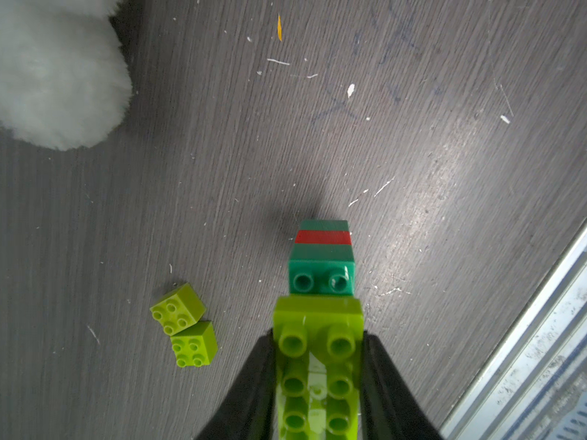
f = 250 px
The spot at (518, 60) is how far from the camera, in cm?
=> 15.4
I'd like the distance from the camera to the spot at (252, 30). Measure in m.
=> 0.174
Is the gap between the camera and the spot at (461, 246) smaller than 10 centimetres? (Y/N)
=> N
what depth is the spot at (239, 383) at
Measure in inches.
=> 2.5
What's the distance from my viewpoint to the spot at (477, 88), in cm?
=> 16.3
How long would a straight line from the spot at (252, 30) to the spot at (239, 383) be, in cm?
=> 19.8
